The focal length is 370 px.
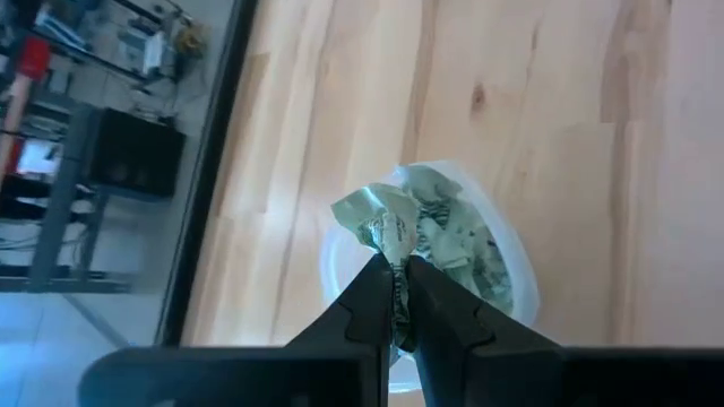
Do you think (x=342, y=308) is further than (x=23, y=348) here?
No

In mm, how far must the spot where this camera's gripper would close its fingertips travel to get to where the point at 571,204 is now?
104

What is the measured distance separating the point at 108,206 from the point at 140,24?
1.509 meters

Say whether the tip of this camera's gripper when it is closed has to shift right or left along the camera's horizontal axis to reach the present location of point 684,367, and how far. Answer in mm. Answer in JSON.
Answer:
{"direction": "right", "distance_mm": 21}

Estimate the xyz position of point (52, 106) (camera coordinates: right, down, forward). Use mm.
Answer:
(-1999, -641, 2314)

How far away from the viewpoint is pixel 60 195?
2.103 meters

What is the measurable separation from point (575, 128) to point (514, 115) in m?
0.031

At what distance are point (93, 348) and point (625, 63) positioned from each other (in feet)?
11.399

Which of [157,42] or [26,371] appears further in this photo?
[26,371]

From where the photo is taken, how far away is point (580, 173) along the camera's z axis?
0.167 meters

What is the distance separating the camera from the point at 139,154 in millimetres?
2254

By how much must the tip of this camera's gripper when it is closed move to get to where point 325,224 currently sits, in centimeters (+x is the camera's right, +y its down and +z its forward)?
(-3.9, -0.7, 15.5)

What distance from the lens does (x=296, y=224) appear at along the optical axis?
285mm

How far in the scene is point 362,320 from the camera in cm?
6.7

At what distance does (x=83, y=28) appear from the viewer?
2921 millimetres

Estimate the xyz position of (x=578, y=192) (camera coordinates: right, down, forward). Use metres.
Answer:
(0.097, -0.007, 0.166)

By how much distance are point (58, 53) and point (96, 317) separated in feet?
6.910

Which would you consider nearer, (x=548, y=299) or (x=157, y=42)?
(x=548, y=299)

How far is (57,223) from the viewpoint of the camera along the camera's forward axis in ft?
6.958

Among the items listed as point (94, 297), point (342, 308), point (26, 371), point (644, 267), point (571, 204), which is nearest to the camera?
point (342, 308)

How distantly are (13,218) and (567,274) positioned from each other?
3278mm

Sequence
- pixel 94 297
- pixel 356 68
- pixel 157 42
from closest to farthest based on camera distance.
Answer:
pixel 356 68, pixel 157 42, pixel 94 297

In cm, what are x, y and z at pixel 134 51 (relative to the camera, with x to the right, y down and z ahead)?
(-185.0, -124.5, 289.8)

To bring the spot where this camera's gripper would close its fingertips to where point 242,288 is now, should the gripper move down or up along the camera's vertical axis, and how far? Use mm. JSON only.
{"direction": "down", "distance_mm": 51}

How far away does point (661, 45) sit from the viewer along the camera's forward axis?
15.7 cm

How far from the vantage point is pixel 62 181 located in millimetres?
2097
